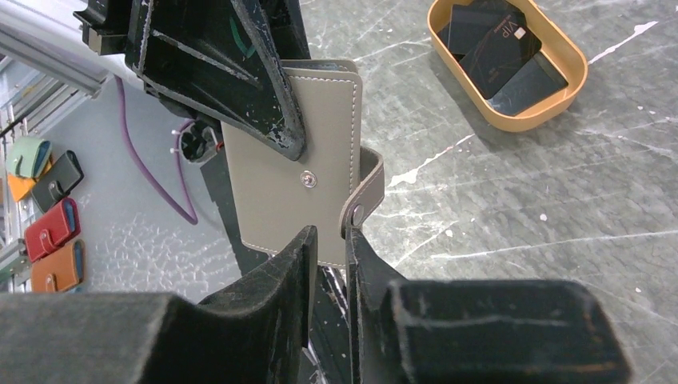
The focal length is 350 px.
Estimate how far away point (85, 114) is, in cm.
67.8
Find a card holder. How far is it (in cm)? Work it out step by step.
Position in the image: (55, 228)
Edges: (27, 250), (77, 211)
Apparent size = sqrt((77 - 27)^2 + (250 - 211)^2) = 63 px
Physical size: about 10.9 cm
Depth = focal length * physical size / apparent size = 350 * 10.9 / 63 = 60.6 cm
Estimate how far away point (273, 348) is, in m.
0.062
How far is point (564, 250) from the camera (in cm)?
33.9
